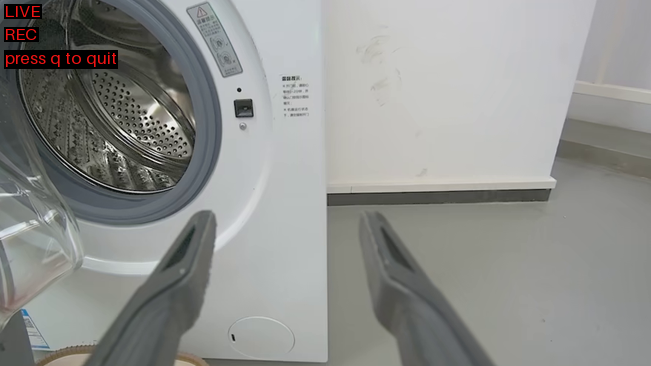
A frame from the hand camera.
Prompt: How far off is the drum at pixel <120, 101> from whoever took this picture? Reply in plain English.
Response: Measured from the camera, the drum at pixel <120, 101> is 80.3 centimeters away.

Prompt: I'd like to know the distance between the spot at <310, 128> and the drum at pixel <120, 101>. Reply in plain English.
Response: In the real scene, the spot at <310, 128> and the drum at pixel <120, 101> are separated by 59.8 centimeters, point to point.

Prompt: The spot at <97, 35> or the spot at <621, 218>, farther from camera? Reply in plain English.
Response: Checking the spot at <97, 35> against the spot at <621, 218>, the farther from the camera turns out to be the spot at <621, 218>.

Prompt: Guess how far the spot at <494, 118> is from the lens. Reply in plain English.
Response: The distance between the lens and the spot at <494, 118> is 106.2 centimeters.

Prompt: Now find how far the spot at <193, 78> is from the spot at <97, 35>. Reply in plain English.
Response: The straight-line distance between the spot at <97, 35> and the spot at <193, 78> is 50.6 centimeters.

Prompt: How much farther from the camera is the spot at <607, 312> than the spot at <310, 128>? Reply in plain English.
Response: The depth gap between the spot at <310, 128> and the farther spot at <607, 312> is 35.7 centimeters.

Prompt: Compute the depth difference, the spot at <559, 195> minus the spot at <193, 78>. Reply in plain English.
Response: How much farther the spot at <559, 195> is than the spot at <193, 78> from the camera: 78.8 centimeters.

